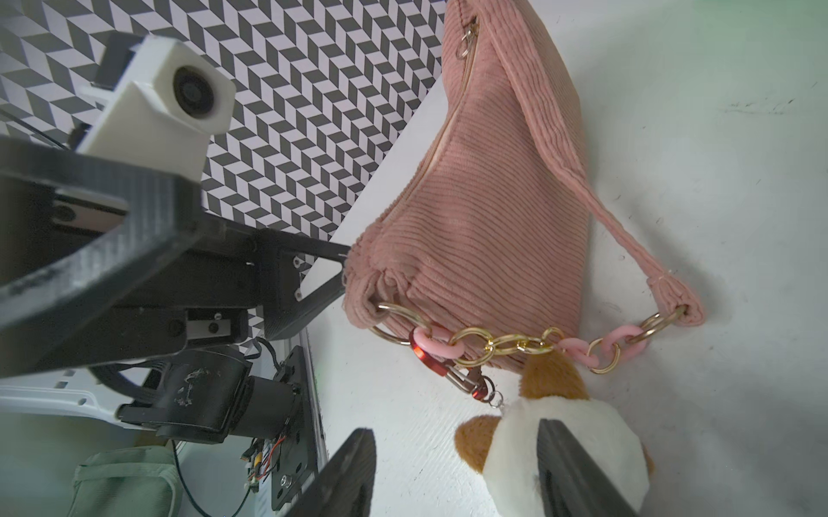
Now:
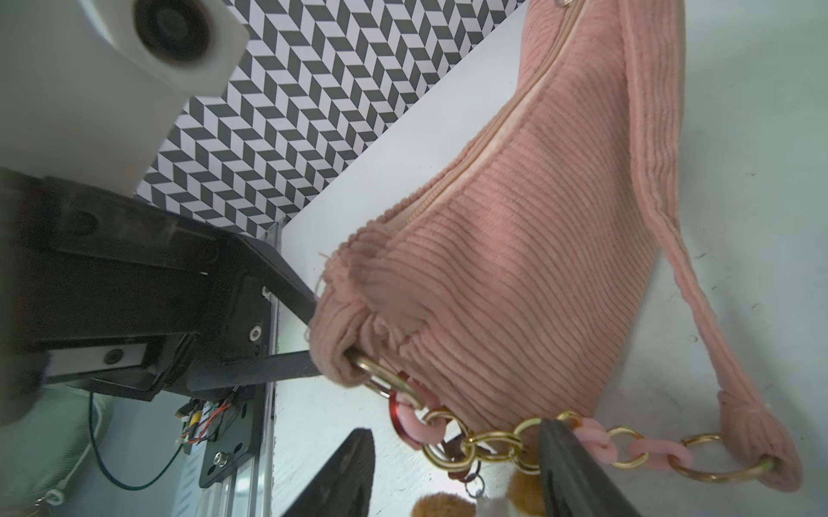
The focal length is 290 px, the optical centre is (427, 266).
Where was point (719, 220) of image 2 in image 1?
[626, 167]
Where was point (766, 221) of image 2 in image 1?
[657, 158]
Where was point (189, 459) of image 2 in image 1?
[259, 495]
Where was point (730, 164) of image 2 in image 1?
[627, 124]
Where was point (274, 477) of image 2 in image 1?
hidden
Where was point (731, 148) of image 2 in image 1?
[626, 113]
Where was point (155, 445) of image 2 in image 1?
[225, 497]
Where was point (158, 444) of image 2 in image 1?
[228, 495]
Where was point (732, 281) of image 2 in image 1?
[641, 208]
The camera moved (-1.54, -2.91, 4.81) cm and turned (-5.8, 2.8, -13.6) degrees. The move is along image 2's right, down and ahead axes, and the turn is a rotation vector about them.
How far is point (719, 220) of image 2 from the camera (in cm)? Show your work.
Same point in image 1: (626, 167)
Lens distortion: small
Corrected for the turn = (626, 167) rotated by (5.8, -2.8, 13.6) degrees = (633, 186)
Disparity in x = 633 − 719 = -86 px
Pixels from centre = 633 − 427 = 206 px
Depth = (focal length × move right − pixels from centre × move ahead) / disparity = (290 × (-1.54) − 206 × 4.81) / (-86) = (-446.6 − 990.86) / (-86) = -1437.46 / (-86) = 16.7 cm
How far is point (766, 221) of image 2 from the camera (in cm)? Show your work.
Same point in image 1: (657, 158)
Lens distortion: small
Corrected for the turn = (657, 158) rotated by (5.8, -2.8, 13.6) degrees = (664, 185)
Disparity in x = 664 − 766 = -102 px
Pixels from centre = 664 − 427 = 237 px
Depth = (focal length × move right − pixels from centre × move ahead) / disparity = (290 × (-1.54) − 237 × 4.81) / (-102) = (-446.6 − 1139.97) / (-102) = -1586.57 / (-102) = 15.6 cm
